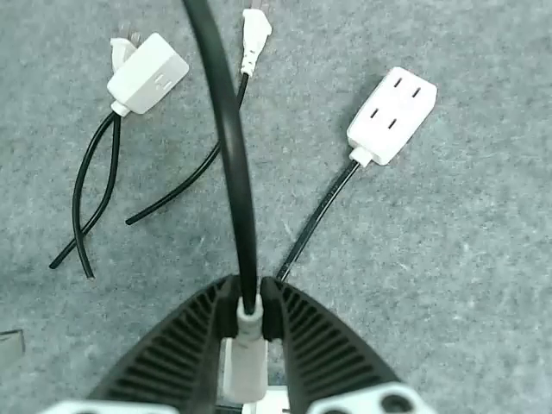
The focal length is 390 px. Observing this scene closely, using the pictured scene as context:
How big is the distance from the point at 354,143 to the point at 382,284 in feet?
0.261

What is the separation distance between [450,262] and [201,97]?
187 millimetres

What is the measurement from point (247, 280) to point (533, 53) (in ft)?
0.724

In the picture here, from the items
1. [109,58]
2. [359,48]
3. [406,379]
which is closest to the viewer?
[406,379]

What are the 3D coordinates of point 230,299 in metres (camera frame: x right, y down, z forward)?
(-0.016, 0.027, 0.113)

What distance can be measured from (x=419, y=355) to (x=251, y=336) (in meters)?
0.114

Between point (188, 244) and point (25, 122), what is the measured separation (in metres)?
0.170

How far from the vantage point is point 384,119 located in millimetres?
212

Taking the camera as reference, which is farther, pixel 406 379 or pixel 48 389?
pixel 48 389

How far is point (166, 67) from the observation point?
0.819ft

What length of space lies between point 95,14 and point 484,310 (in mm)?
338

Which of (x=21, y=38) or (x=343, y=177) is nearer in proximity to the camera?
(x=343, y=177)

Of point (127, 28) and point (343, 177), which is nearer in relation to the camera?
point (343, 177)

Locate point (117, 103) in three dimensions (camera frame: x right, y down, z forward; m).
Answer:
(-0.110, -0.068, 0.255)

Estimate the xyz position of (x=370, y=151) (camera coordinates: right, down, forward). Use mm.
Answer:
(47, -31, 215)

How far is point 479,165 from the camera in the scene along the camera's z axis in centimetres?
21.3

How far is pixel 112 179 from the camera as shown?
0.852 feet

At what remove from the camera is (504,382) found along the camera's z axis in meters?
0.185

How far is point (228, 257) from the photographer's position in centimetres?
23.0

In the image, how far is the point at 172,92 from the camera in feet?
0.885

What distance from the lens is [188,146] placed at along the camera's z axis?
0.841ft

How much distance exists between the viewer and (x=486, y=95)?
223mm

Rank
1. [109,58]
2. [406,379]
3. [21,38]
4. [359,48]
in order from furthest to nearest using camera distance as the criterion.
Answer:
[21,38] → [109,58] → [359,48] → [406,379]
